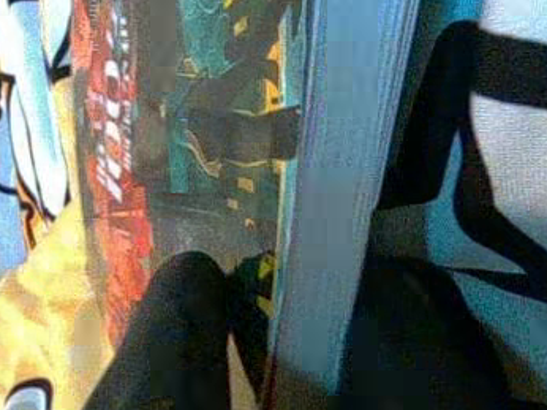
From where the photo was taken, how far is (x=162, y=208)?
135mm

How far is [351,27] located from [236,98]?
3.7 centimetres

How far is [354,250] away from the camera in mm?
72

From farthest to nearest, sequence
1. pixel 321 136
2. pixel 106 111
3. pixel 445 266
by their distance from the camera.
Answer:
pixel 106 111 > pixel 445 266 > pixel 321 136

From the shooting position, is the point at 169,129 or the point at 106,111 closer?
the point at 169,129

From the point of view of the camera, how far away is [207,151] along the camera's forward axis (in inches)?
4.39

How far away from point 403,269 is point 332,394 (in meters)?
0.018

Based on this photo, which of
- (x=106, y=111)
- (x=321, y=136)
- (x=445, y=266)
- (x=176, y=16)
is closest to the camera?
(x=321, y=136)

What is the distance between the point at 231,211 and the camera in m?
0.104

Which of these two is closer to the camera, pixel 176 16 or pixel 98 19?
pixel 176 16

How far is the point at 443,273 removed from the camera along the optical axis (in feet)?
0.286

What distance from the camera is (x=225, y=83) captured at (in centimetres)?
10.4

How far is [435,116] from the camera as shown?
3.27 inches

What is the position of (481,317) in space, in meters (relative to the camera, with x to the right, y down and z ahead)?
(0.027, 0.015, 0.086)

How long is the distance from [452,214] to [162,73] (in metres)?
0.070

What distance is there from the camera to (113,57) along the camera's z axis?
0.534 ft

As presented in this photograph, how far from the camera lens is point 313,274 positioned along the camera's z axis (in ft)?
0.237

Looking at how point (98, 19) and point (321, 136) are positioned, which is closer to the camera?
point (321, 136)

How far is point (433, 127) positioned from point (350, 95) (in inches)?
0.78

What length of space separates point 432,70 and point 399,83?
1.4 centimetres

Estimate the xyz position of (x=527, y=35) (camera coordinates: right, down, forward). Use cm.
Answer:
(2.8, -1.9, 7.3)

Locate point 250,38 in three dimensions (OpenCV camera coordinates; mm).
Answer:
(-4, -24, 96)
